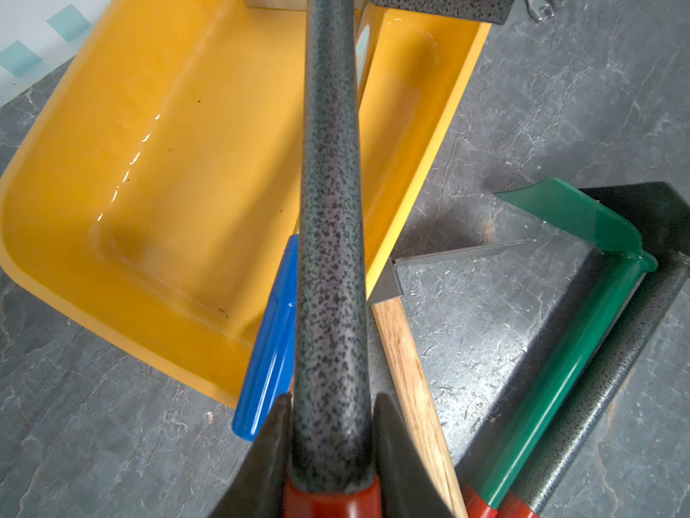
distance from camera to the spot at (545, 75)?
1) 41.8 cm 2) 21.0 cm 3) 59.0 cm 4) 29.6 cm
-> 4
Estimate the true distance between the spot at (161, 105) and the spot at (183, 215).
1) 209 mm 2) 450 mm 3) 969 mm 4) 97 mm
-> 4
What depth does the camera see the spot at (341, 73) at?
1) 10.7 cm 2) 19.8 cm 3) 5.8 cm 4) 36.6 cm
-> 1
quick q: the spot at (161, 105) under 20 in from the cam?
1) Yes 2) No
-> 1
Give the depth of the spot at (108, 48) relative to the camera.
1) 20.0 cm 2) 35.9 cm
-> 1
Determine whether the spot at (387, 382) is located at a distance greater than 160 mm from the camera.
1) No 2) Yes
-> 2
